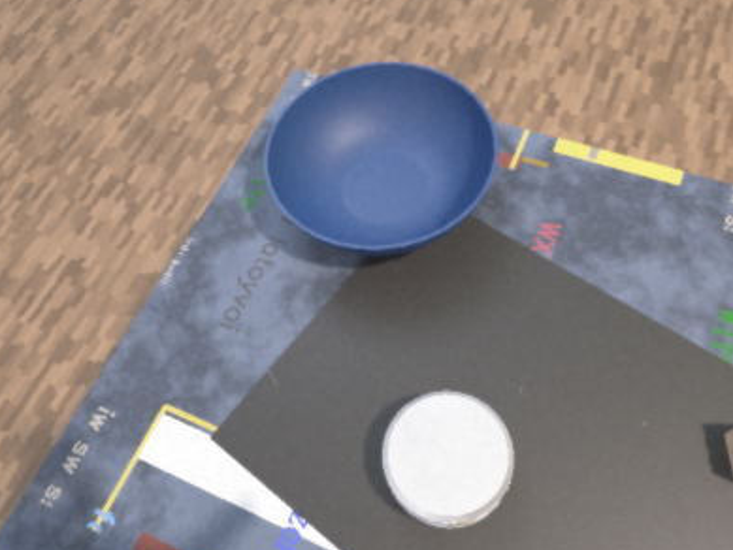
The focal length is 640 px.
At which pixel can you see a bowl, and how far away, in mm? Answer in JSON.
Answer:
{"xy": [381, 157], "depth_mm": 563}

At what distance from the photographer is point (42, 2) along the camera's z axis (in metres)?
1.870

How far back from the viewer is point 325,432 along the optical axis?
45.7cm

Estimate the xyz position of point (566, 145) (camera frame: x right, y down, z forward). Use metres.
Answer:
(0.175, -0.112, 0.556)

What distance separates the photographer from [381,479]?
1.435ft

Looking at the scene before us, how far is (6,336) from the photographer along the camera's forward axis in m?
1.360

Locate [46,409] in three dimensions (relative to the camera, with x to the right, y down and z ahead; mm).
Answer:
(-641, 271, 1271)

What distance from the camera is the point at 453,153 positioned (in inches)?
21.38

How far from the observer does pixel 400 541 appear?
0.417 m

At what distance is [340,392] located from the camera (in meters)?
0.470

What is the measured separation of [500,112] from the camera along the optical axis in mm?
1508

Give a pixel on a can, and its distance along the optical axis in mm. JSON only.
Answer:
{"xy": [447, 458], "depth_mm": 405}
